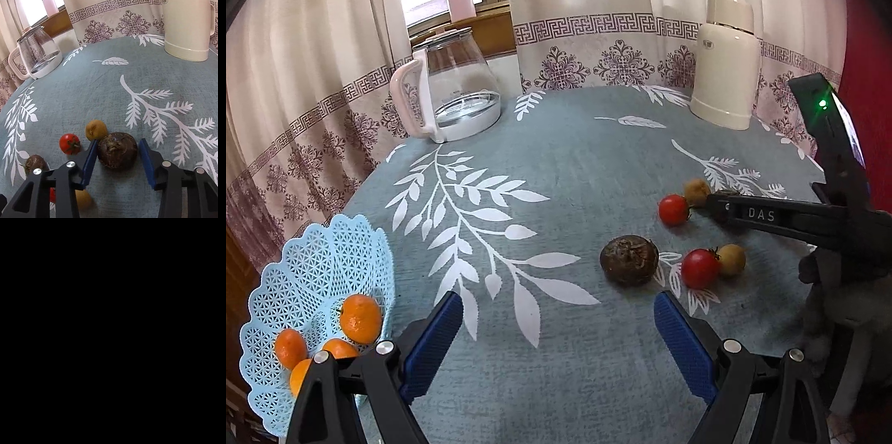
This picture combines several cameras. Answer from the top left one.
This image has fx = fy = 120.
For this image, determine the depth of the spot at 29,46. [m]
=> 0.304 m
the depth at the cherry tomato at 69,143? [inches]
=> 4.9 in
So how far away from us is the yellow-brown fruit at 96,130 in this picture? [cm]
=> 12.6 cm
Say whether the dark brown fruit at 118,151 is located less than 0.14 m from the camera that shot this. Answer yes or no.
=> Yes
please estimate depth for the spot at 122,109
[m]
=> 0.159 m
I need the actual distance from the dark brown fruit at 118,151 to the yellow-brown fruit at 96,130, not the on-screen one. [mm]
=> 36 mm
